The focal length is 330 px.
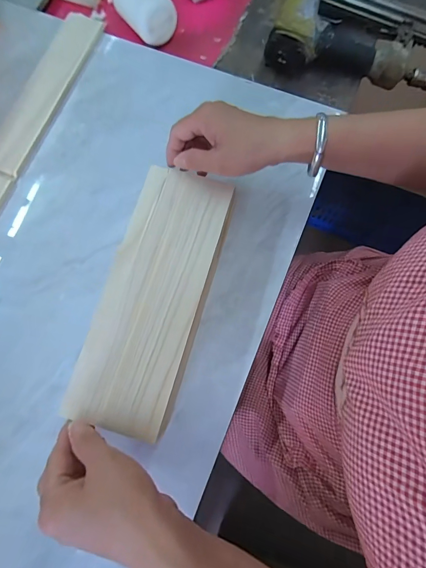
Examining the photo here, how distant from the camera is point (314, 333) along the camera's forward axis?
408 millimetres

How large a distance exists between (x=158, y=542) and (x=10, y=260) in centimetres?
35.7

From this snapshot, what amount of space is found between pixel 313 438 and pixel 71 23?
2.207 feet

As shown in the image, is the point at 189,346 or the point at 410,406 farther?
the point at 189,346

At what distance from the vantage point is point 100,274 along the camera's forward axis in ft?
1.408

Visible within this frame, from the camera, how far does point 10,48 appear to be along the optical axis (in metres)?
0.503

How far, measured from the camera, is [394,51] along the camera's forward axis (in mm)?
423

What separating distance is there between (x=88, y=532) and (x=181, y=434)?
0.144 m

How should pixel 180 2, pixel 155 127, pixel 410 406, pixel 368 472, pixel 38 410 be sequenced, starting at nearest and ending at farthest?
pixel 410 406
pixel 368 472
pixel 38 410
pixel 155 127
pixel 180 2

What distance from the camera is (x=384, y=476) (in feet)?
0.622

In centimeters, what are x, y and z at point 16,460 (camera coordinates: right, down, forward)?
(-22.1, 19.8, 39.9)

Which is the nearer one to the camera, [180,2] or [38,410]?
[38,410]

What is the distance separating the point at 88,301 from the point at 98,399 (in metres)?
0.131

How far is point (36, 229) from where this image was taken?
17.19 inches

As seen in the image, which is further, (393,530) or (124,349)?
(124,349)

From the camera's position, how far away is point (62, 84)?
475mm

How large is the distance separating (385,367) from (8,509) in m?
0.424

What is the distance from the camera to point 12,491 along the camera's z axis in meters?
0.392

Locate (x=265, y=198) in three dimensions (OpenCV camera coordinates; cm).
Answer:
(6.9, -11.3, 42.3)

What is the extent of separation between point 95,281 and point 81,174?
153 millimetres

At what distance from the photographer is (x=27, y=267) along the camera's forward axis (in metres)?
0.430

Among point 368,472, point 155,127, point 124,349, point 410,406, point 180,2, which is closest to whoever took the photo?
point 410,406

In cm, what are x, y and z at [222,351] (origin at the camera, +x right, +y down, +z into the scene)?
(1.2, 8.0, 40.8)
